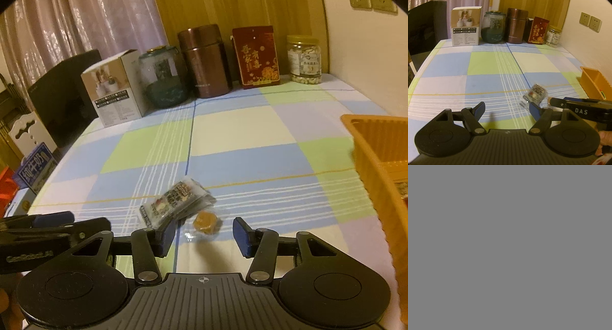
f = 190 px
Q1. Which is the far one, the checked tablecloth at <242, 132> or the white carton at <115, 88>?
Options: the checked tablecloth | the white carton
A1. the white carton

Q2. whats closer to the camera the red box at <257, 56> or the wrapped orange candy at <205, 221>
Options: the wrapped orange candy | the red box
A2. the wrapped orange candy

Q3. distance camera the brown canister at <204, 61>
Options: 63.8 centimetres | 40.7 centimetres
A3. 40.7 centimetres

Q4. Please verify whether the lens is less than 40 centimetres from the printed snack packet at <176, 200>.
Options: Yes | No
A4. Yes

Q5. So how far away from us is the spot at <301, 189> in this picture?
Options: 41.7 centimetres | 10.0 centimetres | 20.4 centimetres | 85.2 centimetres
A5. 20.4 centimetres

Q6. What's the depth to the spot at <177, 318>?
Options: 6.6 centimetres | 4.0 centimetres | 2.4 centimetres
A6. 4.0 centimetres

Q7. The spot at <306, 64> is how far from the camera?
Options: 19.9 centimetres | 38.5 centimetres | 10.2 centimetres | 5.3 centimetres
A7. 38.5 centimetres

